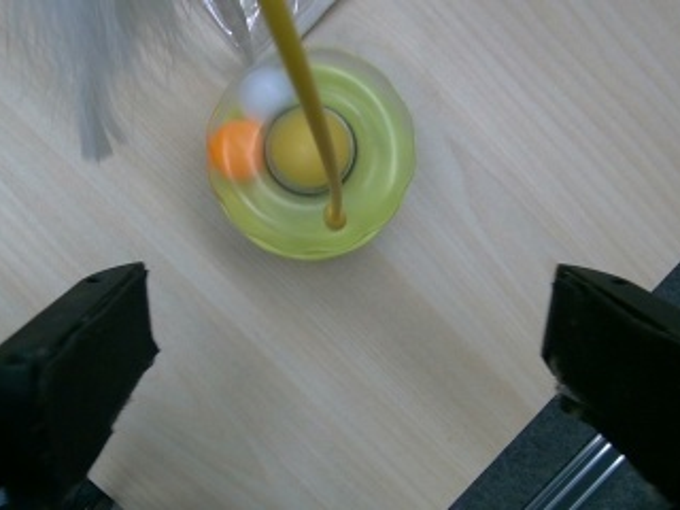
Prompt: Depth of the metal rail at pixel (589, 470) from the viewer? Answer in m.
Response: approx. 0.990 m

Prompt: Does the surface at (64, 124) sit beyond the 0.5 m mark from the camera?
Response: no

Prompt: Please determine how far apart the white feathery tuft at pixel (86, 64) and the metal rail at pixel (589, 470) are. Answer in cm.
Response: approx. 114.0 cm

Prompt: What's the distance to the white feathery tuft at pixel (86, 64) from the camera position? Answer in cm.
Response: approx. 21.9 cm

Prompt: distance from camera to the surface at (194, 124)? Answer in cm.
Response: approx. 23.0 cm

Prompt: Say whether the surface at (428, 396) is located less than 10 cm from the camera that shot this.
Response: no

